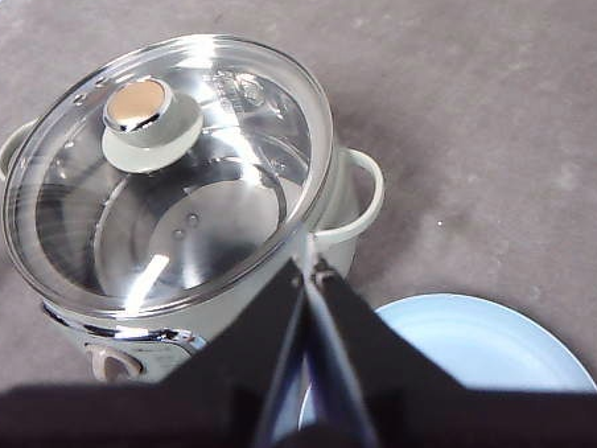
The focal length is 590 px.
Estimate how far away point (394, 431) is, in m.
0.062
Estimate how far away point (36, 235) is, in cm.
37.1
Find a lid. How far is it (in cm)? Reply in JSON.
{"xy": [143, 226], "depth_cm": 46.5}
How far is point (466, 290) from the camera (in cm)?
43.0
